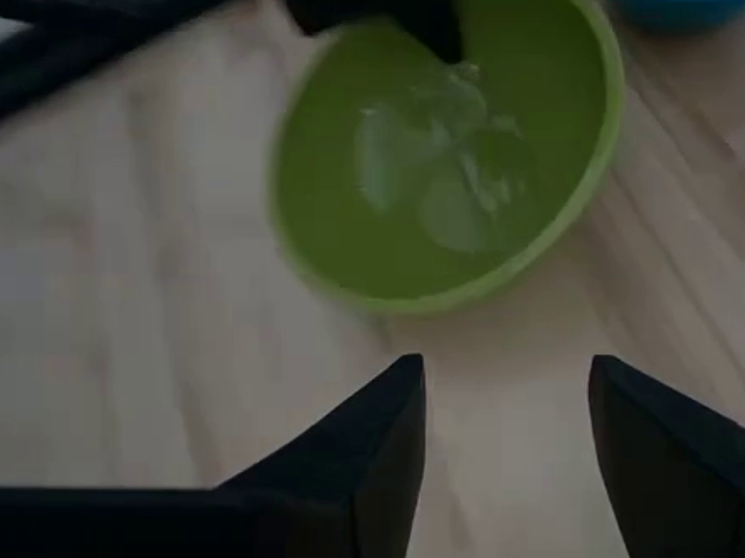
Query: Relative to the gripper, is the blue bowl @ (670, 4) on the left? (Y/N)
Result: N
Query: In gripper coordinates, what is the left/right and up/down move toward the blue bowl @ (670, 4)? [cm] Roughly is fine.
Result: Move the gripper 11cm to the right and 9cm up.
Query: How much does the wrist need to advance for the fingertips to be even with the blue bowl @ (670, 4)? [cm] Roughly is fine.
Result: Around 24cm to go.
